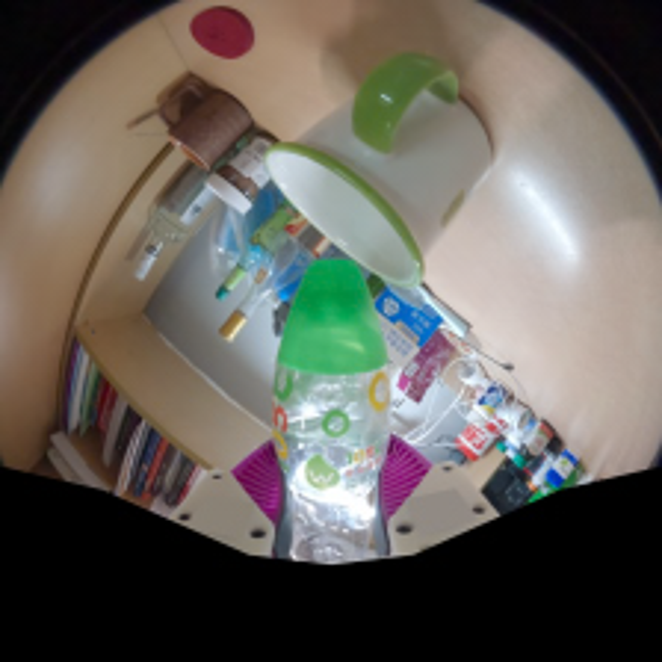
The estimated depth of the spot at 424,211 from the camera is 3 inches.
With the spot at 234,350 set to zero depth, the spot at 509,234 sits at -22 inches.
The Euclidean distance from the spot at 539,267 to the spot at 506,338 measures 7 inches.
